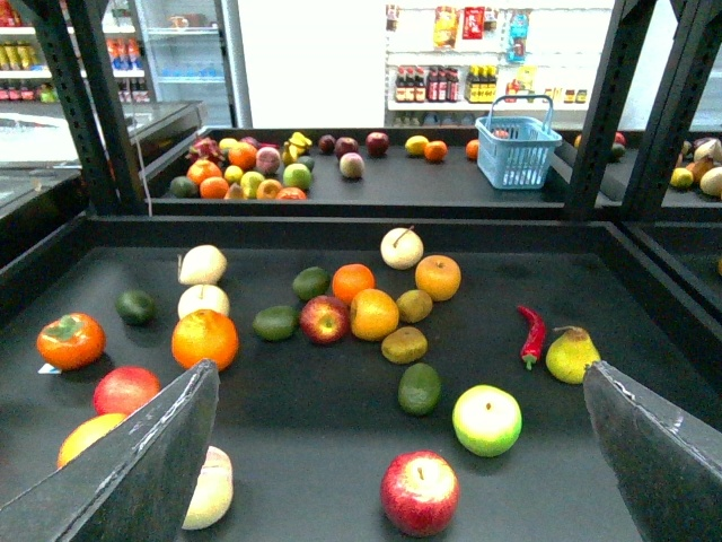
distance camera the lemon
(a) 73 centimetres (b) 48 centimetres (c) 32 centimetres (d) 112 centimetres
(b)
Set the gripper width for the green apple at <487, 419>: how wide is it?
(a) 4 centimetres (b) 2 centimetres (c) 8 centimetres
(c)
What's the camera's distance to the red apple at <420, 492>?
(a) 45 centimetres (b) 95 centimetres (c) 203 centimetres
(a)
